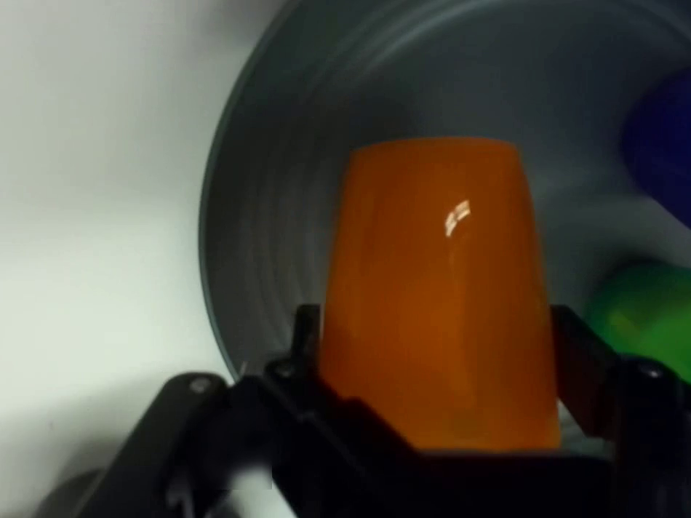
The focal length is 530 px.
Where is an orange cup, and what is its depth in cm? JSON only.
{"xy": [437, 344], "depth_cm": 13.6}
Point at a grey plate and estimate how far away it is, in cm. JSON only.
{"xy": [521, 71], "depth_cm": 19.7}
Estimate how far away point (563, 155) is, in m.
0.21
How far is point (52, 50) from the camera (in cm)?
18.9
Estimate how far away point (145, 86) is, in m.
0.20
